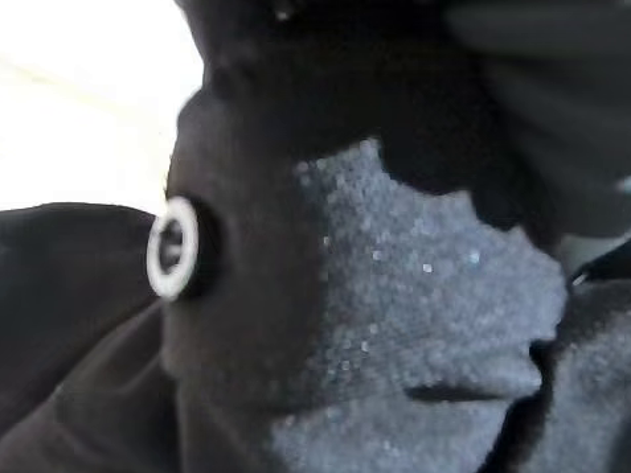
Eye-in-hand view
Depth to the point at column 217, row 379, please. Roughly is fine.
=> 66 mm.
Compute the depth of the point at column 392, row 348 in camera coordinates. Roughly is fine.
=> 61 mm.
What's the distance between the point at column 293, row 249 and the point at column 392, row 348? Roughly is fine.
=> 21 mm.
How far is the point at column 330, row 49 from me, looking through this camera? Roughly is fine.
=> 66 mm.
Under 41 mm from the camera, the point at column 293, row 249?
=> No.
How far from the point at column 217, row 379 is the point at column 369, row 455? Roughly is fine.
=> 26 mm.
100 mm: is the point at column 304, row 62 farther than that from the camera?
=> No.
